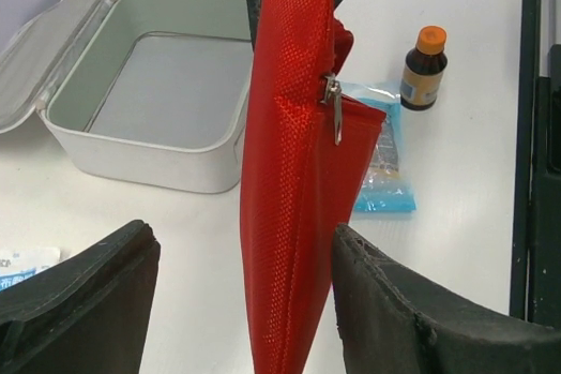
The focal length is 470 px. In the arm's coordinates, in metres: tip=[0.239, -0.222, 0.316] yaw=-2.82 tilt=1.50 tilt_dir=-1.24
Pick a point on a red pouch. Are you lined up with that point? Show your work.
Red pouch: pixel (314, 129)
Where the gripper would land if lowered straight down: (240, 227)
Gap right in the picture: about 0.025 m
Gap up in the picture: about 0.011 m
Picture right, in the arm's axes = (cos(yaw), sin(yaw)) = (cos(-2.82), sin(-2.82)) = (-0.949, -0.316)
Picture up, in the arm's axes = (-sin(yaw), cos(yaw)) = (0.316, -0.949)
Move = gap right * picture right + gap up * picture up = 0.025 * (-0.949, -0.316) + 0.011 * (0.316, -0.949) = (-0.020, -0.018) m
New position = tip + move = (0.239, -0.222) + (-0.020, -0.018) = (0.219, -0.240) m
Distance to move = sqrt((-0.020)^2 + (-0.018)^2) = 0.027 m
Lined up (within 0.02 m)? 0.027 >= 0.02, so no
